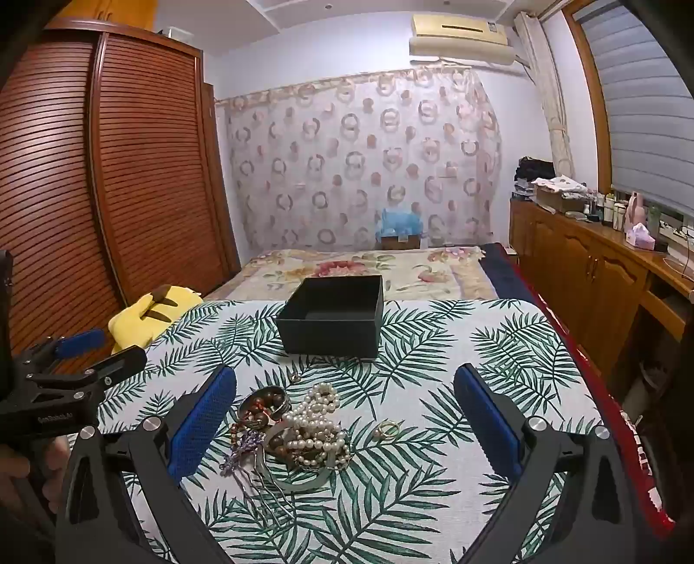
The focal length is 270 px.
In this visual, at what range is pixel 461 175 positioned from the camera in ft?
6.071

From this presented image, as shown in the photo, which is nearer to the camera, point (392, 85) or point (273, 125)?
point (392, 85)

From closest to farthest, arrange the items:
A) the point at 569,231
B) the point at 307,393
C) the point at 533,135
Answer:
the point at 307,393 → the point at 569,231 → the point at 533,135

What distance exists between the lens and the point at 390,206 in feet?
6.923

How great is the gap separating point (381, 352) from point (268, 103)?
2.367 meters

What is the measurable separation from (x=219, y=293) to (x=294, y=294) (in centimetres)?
90.1

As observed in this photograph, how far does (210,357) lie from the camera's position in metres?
0.364

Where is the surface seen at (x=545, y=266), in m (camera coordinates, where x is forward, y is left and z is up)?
(1.416, -1.336, 0.180)

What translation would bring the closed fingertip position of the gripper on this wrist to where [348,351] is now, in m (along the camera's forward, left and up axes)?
(0.204, -0.003, -0.037)

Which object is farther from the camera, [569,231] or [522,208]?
[522,208]

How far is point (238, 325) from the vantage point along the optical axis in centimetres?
44.0

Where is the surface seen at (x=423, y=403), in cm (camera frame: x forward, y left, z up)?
(25.4, -8.1, -11.5)

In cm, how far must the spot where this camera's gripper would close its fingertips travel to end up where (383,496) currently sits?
13.9

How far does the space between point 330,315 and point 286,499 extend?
0.298m

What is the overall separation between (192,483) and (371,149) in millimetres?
2221

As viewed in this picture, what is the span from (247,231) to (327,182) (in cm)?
88.9

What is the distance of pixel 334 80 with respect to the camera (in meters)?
1.675

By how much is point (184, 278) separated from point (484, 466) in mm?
1302

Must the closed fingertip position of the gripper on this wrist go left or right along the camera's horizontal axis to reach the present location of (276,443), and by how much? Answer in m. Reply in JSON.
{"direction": "left", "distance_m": 0.067}

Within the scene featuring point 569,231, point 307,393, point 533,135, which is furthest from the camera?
point 533,135

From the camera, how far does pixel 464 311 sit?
389 millimetres

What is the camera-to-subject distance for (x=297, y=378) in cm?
30.8

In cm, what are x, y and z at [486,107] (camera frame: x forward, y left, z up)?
(154.5, -113.7, 149.7)

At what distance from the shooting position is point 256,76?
1711mm

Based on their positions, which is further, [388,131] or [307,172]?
[307,172]

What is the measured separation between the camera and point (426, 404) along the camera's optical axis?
0.253 m

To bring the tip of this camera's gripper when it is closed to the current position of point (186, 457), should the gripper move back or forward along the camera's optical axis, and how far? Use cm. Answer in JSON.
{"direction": "back", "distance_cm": 6.6}
